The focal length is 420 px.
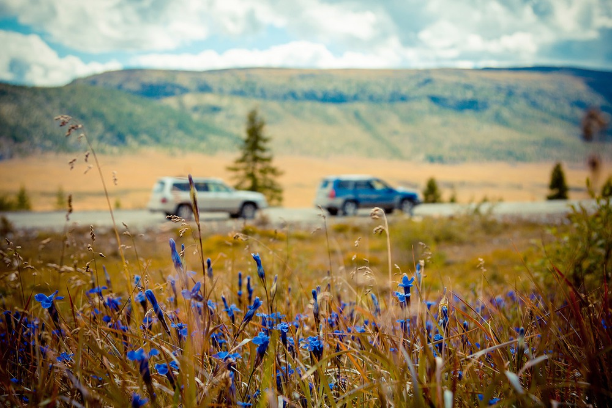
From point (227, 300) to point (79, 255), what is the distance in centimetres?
107

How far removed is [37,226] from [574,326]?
51.9 feet

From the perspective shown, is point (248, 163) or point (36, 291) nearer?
point (36, 291)

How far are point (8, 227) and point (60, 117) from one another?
40.9 ft

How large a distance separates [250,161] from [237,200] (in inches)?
571

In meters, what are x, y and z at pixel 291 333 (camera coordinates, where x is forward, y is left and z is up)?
(2.22, 0.08, -0.68)

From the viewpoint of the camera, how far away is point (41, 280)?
4.86 metres

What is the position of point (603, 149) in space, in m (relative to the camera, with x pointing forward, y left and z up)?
(3.45, -2.43, 0.44)

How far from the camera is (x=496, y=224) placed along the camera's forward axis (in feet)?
45.3

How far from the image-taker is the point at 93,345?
4.54 ft

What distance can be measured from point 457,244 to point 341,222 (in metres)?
4.18

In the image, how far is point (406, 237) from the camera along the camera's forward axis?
9.67 meters

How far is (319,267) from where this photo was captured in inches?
321

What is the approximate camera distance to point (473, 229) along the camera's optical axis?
43.4ft

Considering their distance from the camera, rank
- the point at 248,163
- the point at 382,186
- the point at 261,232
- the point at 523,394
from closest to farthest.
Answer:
the point at 523,394
the point at 261,232
the point at 382,186
the point at 248,163

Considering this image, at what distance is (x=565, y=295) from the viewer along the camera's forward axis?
182cm

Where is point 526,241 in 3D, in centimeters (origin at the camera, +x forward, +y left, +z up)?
(1124, -585, -101)

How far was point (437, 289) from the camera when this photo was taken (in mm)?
6250

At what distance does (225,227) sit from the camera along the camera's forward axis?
13.5m

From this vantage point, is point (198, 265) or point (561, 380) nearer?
point (561, 380)

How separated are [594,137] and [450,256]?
717cm

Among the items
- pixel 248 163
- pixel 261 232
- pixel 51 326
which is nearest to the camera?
pixel 51 326
